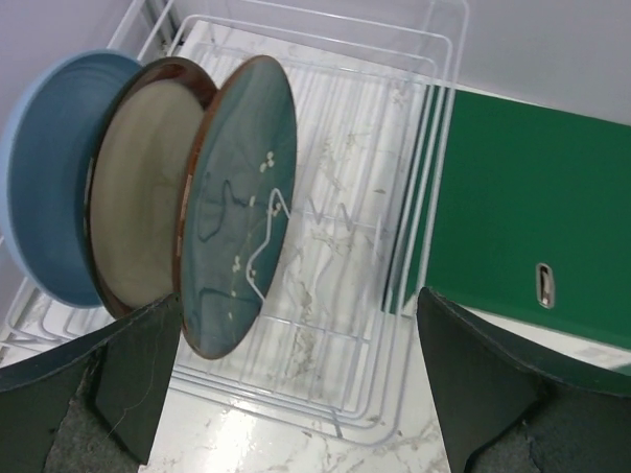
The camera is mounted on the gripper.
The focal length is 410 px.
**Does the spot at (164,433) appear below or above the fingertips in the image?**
below

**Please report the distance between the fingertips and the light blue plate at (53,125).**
20.4 cm

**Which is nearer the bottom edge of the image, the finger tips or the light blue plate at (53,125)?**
the finger tips

